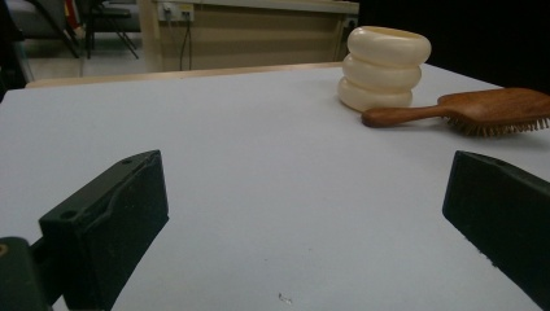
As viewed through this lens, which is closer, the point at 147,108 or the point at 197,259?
the point at 197,259

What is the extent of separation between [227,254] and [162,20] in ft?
4.944

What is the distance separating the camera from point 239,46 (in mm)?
1629

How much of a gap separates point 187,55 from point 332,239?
60.65 inches

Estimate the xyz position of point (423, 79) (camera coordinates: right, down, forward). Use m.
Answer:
(0.302, -0.155, 0.569)

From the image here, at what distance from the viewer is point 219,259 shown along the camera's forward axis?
16.8cm

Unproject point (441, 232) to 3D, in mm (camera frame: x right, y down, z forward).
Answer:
(122, 56, 205)

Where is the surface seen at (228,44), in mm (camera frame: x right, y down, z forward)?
(-263, -633, 1599)

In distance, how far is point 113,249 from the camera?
64 mm

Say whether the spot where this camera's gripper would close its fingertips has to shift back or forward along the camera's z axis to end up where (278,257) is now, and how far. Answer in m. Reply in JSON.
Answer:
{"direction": "forward", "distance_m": 0.062}

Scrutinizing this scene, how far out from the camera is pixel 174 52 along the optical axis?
147.7 centimetres

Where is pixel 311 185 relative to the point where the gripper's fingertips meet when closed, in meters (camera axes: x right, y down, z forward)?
(0.021, 0.023, 0.125)

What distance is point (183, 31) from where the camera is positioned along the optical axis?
4.745 feet

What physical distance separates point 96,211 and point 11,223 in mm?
170

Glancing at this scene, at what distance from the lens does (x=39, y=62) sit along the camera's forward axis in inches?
98.68

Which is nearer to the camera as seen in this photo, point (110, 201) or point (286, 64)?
point (110, 201)

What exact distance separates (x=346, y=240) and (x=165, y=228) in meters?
0.120

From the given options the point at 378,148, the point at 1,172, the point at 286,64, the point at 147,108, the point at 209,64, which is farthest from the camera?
the point at 286,64

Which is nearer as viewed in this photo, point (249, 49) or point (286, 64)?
point (249, 49)

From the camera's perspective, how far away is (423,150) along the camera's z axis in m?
0.308

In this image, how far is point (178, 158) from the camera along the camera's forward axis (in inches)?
9.82

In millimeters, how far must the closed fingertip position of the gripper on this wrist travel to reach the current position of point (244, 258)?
89

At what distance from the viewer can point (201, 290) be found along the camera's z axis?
0.494ft

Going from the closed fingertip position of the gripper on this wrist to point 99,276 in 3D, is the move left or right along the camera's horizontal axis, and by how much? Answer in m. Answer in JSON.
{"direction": "left", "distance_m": 0.047}

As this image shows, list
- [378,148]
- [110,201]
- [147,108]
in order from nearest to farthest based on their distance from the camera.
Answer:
1. [110,201]
2. [378,148]
3. [147,108]

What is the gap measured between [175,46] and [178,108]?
4.280ft

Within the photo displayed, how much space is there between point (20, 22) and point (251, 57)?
7.272ft
